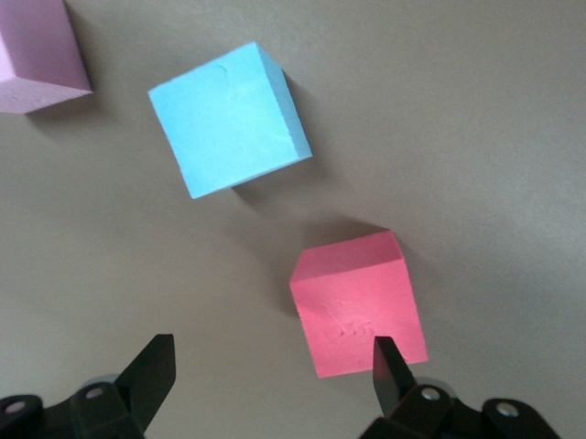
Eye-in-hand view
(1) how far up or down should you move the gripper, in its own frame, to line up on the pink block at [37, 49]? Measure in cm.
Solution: 16.0cm up
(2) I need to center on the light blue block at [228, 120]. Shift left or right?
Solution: left
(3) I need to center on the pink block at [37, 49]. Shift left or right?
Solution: left
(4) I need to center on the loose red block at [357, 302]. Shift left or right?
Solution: right
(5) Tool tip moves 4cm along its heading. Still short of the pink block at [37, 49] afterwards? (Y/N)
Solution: Y
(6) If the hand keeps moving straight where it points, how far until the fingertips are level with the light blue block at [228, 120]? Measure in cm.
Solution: 2.2cm
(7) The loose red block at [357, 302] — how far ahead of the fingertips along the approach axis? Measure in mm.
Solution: 26mm
